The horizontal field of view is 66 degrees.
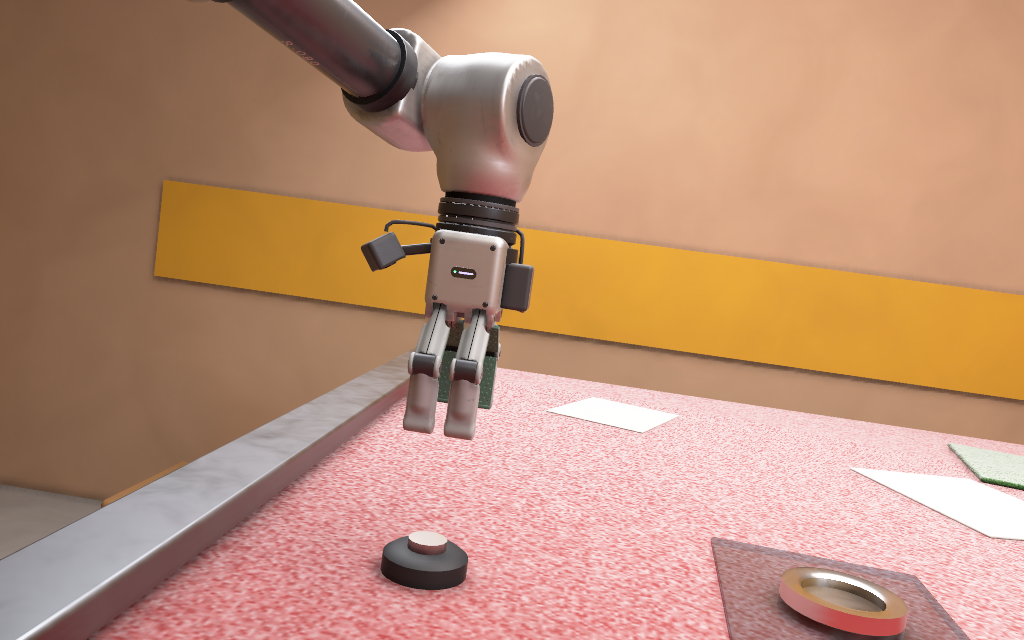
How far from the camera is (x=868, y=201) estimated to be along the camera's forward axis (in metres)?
2.476

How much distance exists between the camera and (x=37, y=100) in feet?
8.747

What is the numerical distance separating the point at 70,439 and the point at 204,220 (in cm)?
90.2

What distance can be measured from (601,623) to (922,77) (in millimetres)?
2399

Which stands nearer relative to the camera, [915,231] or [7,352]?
[915,231]

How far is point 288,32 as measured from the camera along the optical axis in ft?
1.667

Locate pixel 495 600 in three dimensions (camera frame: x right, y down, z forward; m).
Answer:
(-0.013, 0.216, 0.613)

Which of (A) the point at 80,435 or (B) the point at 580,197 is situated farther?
(A) the point at 80,435

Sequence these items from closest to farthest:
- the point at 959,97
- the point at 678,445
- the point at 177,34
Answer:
1. the point at 678,445
2. the point at 959,97
3. the point at 177,34

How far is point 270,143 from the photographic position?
261.3cm

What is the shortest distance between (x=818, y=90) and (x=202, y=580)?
7.871ft

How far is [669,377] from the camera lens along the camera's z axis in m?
2.562

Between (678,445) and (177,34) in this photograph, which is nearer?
(678,445)

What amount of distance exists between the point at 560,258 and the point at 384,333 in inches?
24.81

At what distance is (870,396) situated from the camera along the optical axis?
8.255ft

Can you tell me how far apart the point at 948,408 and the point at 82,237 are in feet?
9.464

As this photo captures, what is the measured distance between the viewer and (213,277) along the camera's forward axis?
8.674 ft

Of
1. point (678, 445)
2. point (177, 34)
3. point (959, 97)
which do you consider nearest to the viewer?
point (678, 445)

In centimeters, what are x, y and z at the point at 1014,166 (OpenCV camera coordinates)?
(154.0, -47.0, 243.5)

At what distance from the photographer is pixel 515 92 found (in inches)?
22.77

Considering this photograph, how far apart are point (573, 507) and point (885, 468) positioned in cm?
71.3

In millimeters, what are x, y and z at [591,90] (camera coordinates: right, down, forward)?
(252, -728, 2520)

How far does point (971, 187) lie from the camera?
8.036 feet
